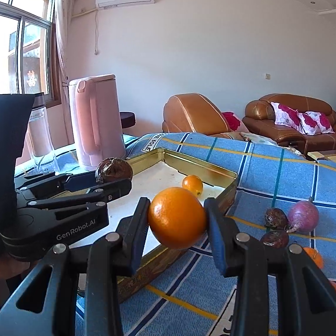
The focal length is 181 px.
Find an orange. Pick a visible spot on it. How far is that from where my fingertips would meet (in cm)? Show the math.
Where the fingertips would meet: pixel (177, 206), depth: about 12.9 cm
Orange: pixel (177, 217), depth: about 9.3 cm
Forward = object depth - fingertip depth = 9.3 - 12.9 = -3.6 cm
Right of the fingertips: about 0.0 cm
Down from the fingertips: about -0.4 cm
Distance = sqrt(forward^2 + right^2 + down^2) = sqrt((-3.6)^2 + 0.0^2 + (-0.4)^2) = 3.6 cm
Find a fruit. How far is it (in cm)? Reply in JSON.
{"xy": [113, 169], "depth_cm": 18.7}
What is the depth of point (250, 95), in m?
2.48
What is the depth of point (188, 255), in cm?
20.5
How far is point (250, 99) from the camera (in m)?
2.51
